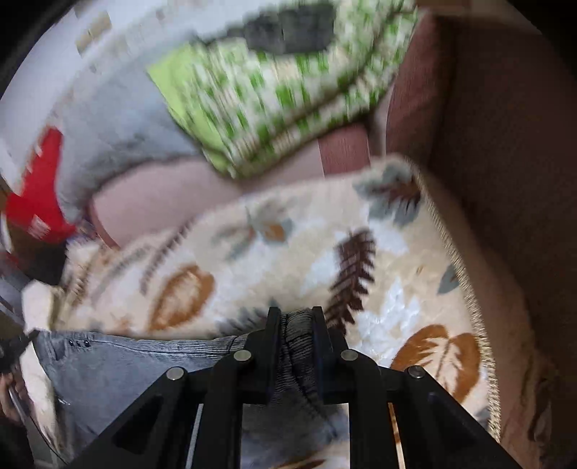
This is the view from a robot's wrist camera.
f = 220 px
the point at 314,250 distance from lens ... 0.317m
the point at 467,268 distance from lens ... 0.235m
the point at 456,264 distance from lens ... 0.243m
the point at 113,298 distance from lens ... 0.375m
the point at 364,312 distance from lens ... 0.249m
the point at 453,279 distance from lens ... 0.234m
